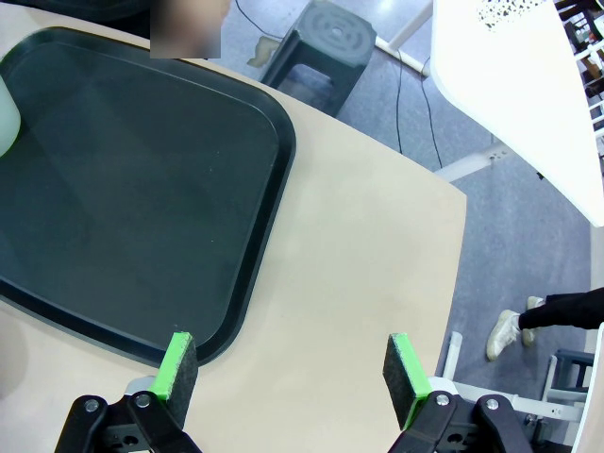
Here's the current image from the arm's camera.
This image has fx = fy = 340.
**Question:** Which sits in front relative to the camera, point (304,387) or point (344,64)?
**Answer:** Point (304,387).

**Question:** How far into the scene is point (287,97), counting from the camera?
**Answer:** 33.4 cm.

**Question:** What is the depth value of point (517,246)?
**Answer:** 158.8 cm.

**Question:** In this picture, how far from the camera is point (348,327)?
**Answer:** 31.8 cm.

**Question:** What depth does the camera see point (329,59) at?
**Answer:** 93.6 cm.

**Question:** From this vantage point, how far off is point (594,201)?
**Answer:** 57.4 cm.

